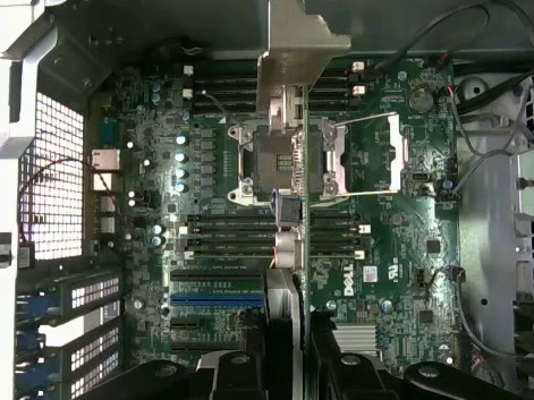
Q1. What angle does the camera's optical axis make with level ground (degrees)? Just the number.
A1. 85

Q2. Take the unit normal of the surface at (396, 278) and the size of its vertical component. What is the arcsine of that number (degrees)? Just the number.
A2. 89

